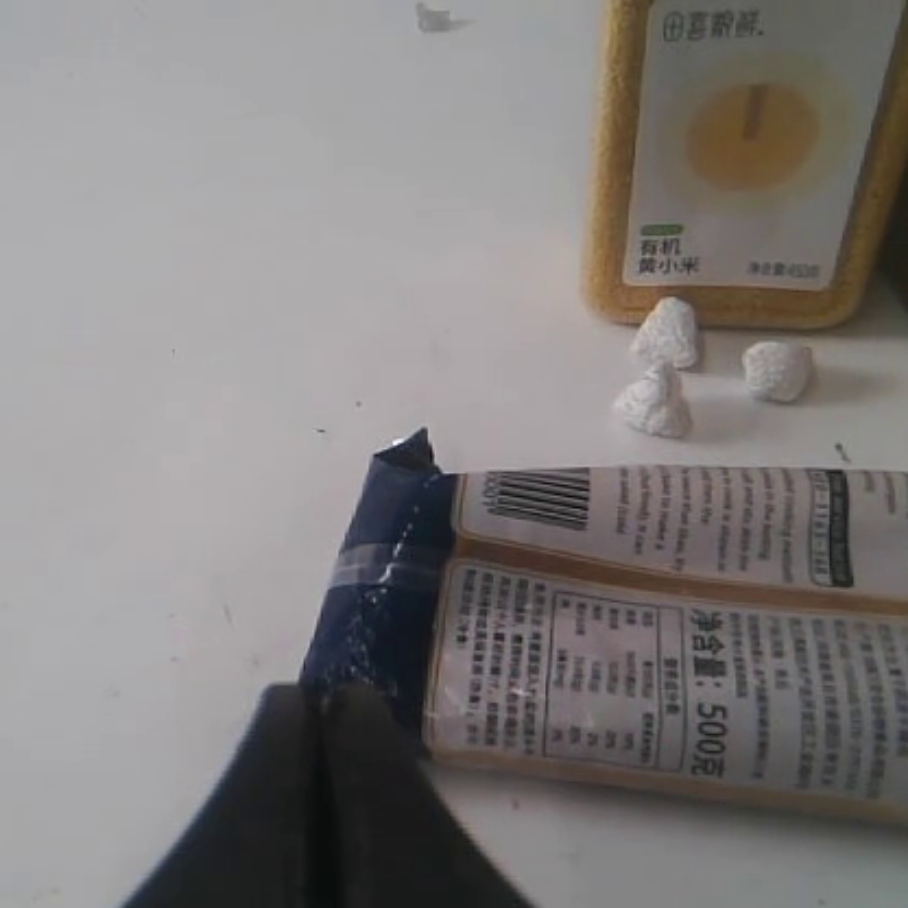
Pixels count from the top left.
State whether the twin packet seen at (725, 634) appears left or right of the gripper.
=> right
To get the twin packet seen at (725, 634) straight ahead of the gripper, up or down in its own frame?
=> Shift down.
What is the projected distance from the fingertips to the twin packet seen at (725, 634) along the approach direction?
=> 9.0 cm more.
